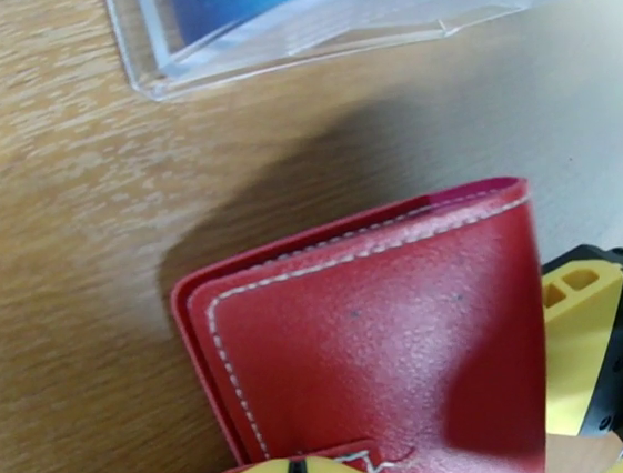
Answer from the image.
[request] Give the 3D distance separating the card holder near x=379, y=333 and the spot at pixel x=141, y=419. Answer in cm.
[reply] 4.9 cm.
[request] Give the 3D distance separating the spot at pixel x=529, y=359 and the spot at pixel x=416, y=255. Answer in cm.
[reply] 4.1 cm.
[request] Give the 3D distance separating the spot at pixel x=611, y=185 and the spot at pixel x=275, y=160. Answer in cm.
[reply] 19.3 cm.
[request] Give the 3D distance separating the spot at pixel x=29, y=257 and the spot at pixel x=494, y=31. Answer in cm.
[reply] 15.1 cm.
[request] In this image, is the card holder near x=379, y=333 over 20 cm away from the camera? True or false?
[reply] False.
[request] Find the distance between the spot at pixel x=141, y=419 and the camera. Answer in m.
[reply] 0.082 m.
